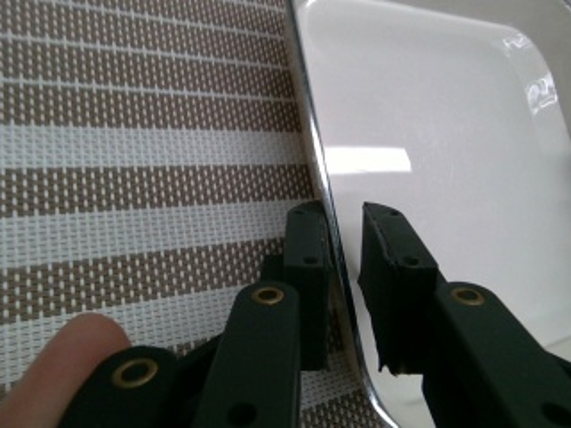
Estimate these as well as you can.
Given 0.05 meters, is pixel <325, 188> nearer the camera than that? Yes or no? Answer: No.
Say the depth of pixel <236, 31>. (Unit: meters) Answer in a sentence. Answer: Pixel <236, 31> appears at a camera distance of 0.130 meters.
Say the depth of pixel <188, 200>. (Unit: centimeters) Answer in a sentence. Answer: Pixel <188, 200> is at a depth of 10.5 centimeters.
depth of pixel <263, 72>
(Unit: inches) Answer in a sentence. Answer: Pixel <263, 72> appears at a camera distance of 5.1 inches.
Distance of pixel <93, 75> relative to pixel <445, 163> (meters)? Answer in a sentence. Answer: The estimated distance from pixel <93, 75> to pixel <445, 163> is 0.121 meters.
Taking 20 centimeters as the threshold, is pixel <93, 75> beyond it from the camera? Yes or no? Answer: No.
